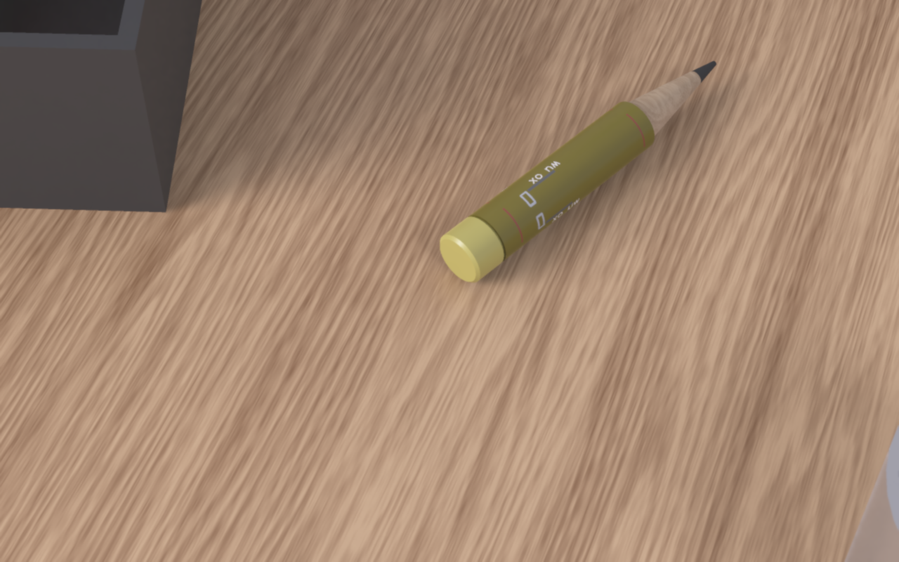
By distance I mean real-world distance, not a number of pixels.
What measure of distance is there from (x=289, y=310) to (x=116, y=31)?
0.460 ft

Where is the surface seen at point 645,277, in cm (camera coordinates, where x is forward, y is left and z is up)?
(55.3, -6.3, 0.1)

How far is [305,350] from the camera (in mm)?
535

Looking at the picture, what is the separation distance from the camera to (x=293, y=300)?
0.55 metres

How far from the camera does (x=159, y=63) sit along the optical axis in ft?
1.80

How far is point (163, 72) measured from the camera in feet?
1.82

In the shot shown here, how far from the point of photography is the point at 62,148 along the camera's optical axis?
21.44 inches

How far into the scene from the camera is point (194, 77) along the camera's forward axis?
1.989ft

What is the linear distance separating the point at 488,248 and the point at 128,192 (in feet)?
0.40

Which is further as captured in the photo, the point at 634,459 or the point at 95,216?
the point at 95,216

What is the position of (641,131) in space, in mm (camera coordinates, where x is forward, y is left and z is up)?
(572, -64, 50)

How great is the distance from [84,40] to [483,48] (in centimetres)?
16.0

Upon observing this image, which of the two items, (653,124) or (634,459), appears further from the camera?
(653,124)

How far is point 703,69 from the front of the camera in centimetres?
59.5

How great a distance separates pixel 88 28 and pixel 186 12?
4.3cm

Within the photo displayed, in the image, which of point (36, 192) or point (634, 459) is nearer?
point (634, 459)

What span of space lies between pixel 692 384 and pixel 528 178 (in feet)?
0.28

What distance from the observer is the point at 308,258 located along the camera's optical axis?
557 mm

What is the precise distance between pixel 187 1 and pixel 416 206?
112mm

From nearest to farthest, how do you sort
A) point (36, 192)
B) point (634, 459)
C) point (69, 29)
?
point (634, 459)
point (36, 192)
point (69, 29)

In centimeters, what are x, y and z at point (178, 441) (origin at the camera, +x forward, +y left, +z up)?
(51.4, 8.1, -4.8)

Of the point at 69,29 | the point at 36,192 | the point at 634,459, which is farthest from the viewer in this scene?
the point at 69,29

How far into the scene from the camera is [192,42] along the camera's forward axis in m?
0.61
